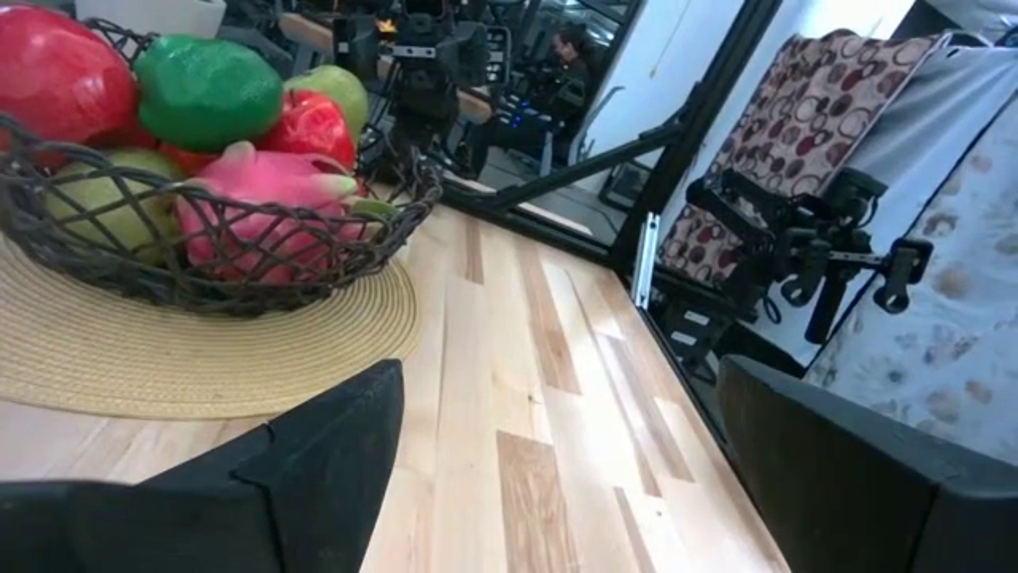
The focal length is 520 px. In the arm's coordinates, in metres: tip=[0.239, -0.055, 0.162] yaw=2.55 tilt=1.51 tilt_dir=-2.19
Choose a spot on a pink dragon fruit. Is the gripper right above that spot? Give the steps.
Pink dragon fruit: at (260, 177)
Going straight down, the gripper lands: below the picture
Error right in the picture ≈ -0.145 m
Error up in the picture ≈ 0.205 m
Picture right, in the arm's axes = (cos(yaw), sin(yaw)) = (cos(2.55), sin(2.55)) = (-0.830, 0.558)
Picture up, in the arm's axes = (-sin(yaw), cos(yaw)) = (-0.558, -0.830)
Move = error right × picture right + error up × picture up = -0.145 × (-0.830, 0.558) + 0.205 × (-0.558, -0.830) = (0.006, -0.251) m
Target = tip + move = (0.239, -0.055) + (0.006, -0.251) = (0.245, -0.306) m
Distance to move = √(0.006² + (-0.251)²) = 0.251 m
Lined up (within 0.02 m)? 0.251 ≥ 0.02, so no
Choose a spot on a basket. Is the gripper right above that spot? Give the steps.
Basket: at (334, 260)
Going straight down, the gripper lands: below the picture
Error right in the picture ≈ -0.090 m
Error up in the picture ≈ 0.208 m
Picture right, in the arm's axes = (cos(yaw), sin(yaw)) = (cos(2.55), sin(2.55)) = (-0.830, 0.558)
Picture up, in the arm's axes = (-sin(yaw), cos(yaw)) = (-0.558, -0.830)
Move = error right × picture right + error up × picture up = -0.090 × (-0.830, 0.558) + 0.208 × (-0.558, -0.830) = (-0.041, -0.223) m
Target = tip + move = (0.239, -0.055) + (-0.041, -0.223) = (0.198, -0.278) m
Distance to move = √((-0.041)² + (-0.223)²) = 0.227 m
Lined up (within 0.02 m)? 0.227 ≥ 0.02, so no
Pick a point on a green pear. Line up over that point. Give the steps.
Green pear: at (326, 80)
Going straight down, the gripper lands: below the picture
Error right in the picture ≈ -0.178 m
Error up in the picture ≈ 0.379 m
Picture right, in the arm's axes = (cos(yaw), sin(yaw)) = (cos(2.55), sin(2.55)) = (-0.830, 0.558)
Picture up, in the arm's axes = (-sin(yaw), cos(yaw)) = (-0.558, -0.830)
Move = error right × picture right + error up × picture up = -0.178 × (-0.830, 0.558) + 0.379 × (-0.558, -0.830) = (-0.064, -0.414) m
Target = tip + move = (0.239, -0.055) + (-0.064, -0.414) = (0.175, -0.469) m
Distance to move = √((-0.064)² + (-0.414)²) = 0.419 m
Lined up before moving (within 0.02 m)? 0.419 ≥ 0.02, so no
